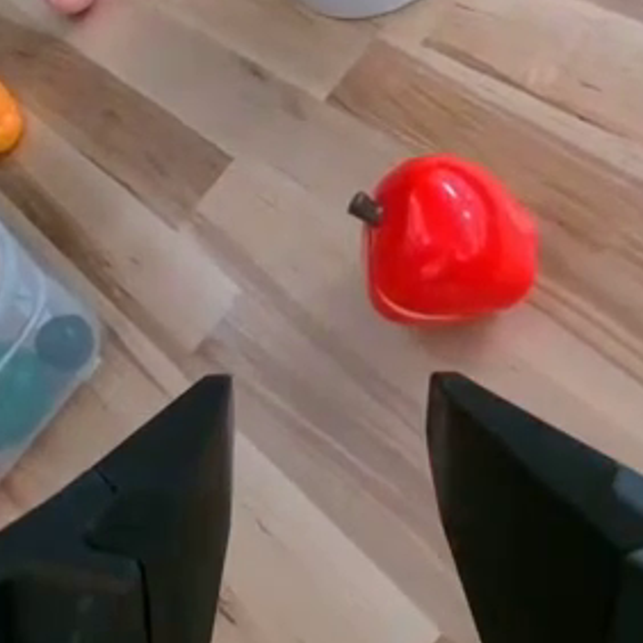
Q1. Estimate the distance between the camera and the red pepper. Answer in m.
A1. 0.234 meters

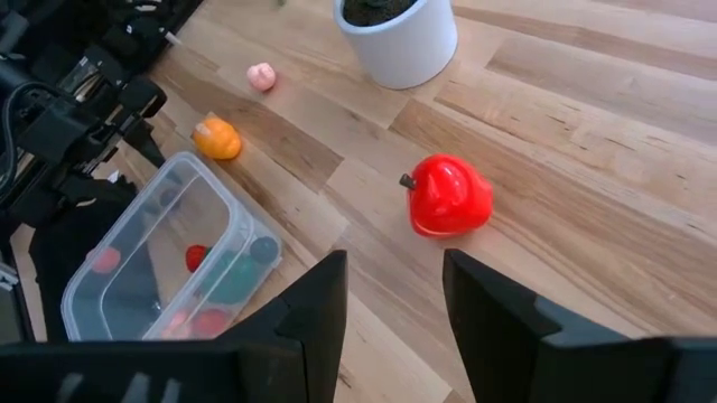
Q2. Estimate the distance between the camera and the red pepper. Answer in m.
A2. 0.237 meters

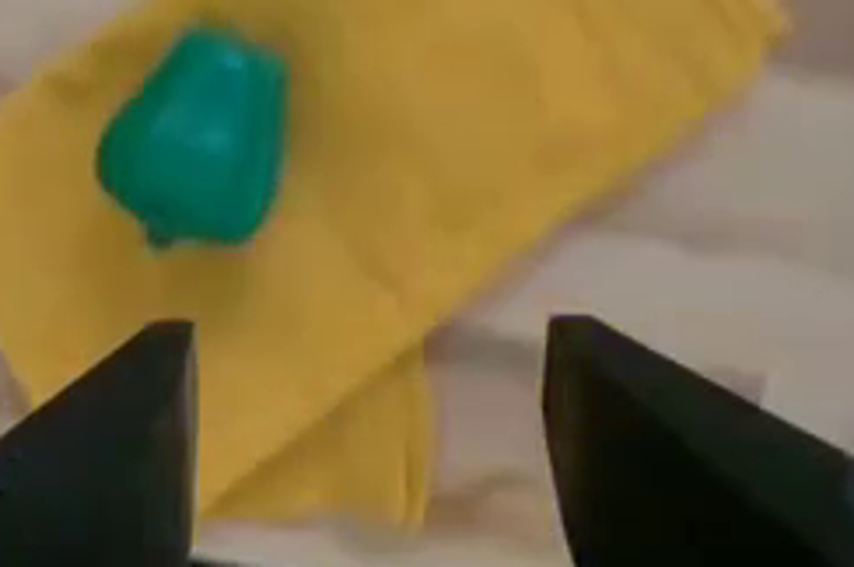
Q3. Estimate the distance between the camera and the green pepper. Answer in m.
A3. 0.281 meters

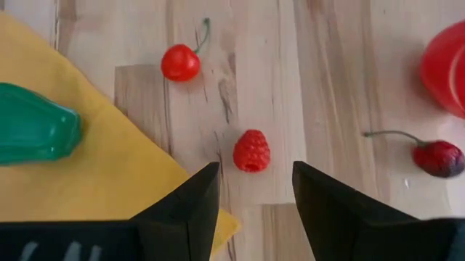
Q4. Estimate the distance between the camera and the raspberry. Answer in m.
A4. 0.139 meters

